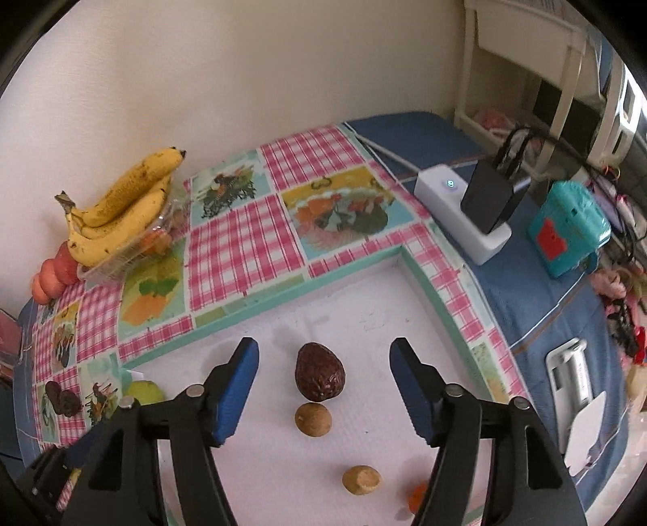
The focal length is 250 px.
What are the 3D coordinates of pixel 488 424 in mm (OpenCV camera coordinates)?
(54, 48, 57)

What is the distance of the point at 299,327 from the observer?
0.20 metres

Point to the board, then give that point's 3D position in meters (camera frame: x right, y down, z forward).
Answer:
[364,323], at (0.033, 0.037, 0.194)

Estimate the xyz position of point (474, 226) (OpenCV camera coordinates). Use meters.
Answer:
(0.144, -0.048, 0.199)

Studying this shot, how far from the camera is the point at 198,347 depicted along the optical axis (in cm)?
19.7

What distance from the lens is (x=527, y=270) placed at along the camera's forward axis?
7.73 inches

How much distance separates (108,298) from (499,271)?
0.48 meters

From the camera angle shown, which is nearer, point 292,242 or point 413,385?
point 413,385

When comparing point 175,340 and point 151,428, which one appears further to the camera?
point 175,340

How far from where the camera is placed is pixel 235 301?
0.22m

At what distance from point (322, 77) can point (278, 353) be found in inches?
14.71

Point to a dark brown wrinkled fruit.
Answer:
(319, 372)

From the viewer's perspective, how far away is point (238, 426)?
0.549ft

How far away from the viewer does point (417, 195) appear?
0.25 metres

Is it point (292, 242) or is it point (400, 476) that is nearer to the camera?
point (400, 476)

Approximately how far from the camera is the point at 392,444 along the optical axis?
0.15 meters

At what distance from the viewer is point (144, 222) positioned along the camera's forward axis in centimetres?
22.8

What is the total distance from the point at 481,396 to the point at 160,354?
0.887 feet

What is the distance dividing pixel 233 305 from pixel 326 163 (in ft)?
0.70

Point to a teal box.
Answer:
[568, 232]
